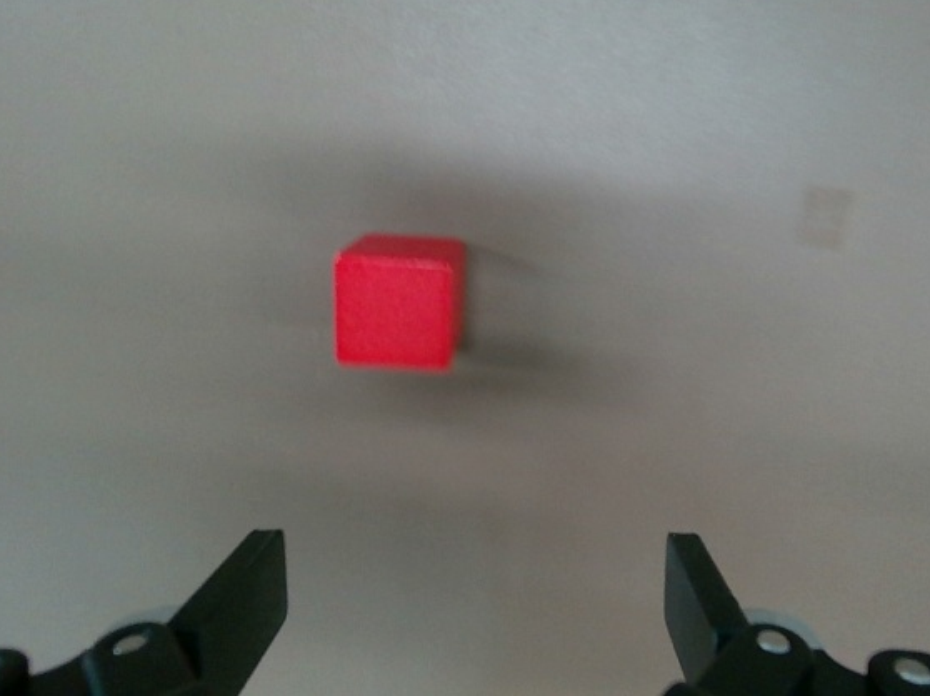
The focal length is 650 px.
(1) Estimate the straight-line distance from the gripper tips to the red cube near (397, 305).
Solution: 128 mm
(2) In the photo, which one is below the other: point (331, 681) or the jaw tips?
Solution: point (331, 681)
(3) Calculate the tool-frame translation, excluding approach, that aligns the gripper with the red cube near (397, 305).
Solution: left: 40 mm, then up: 52 mm
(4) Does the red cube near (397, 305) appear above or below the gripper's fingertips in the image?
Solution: above
